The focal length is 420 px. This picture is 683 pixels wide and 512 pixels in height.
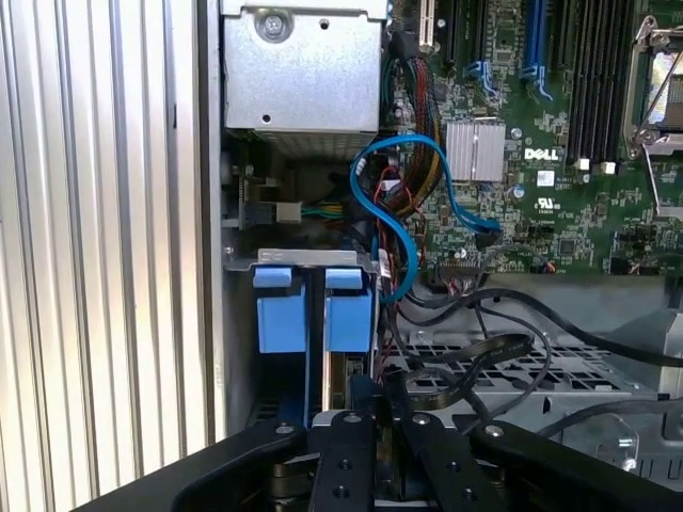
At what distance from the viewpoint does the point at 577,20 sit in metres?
0.30

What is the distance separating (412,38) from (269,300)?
174 mm

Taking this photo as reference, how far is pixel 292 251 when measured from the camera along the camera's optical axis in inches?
7.52

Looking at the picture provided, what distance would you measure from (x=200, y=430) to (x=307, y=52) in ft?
1.02

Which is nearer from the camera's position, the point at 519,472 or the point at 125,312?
the point at 519,472

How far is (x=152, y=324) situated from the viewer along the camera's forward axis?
339 millimetres

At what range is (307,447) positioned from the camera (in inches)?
4.06

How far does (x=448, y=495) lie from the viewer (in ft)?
0.25

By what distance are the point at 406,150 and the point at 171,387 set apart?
0.866 feet

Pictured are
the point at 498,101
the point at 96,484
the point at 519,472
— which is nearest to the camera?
the point at 519,472

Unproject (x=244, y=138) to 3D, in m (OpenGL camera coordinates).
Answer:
(-0.044, 0.057, -0.193)

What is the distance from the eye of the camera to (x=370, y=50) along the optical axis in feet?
0.56

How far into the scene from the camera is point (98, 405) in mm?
347

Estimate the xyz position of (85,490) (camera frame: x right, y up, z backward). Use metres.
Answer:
(-0.217, -0.194, -0.355)

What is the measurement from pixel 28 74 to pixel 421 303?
0.34 meters

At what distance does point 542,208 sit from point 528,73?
0.10m

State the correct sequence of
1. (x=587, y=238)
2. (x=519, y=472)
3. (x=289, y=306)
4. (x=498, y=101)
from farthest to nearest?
(x=587, y=238) > (x=498, y=101) > (x=289, y=306) > (x=519, y=472)

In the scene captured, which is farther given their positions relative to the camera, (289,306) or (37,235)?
(37,235)

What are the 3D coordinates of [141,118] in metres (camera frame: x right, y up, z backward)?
(-0.151, 0.108, -0.318)

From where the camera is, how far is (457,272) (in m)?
0.33

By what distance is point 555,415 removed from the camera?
0.27m

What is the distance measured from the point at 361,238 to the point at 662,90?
25.5cm

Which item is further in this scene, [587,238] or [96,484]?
[96,484]
